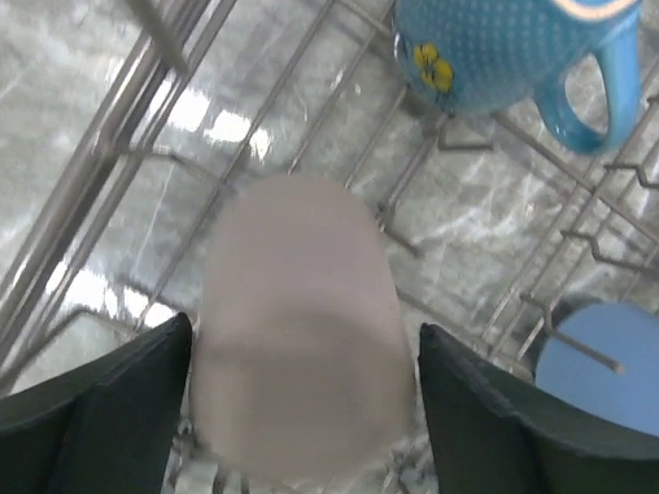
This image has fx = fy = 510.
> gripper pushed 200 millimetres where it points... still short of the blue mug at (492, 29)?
No.
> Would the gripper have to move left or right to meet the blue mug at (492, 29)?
Right.
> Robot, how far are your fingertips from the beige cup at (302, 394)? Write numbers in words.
Twenty-four millimetres.
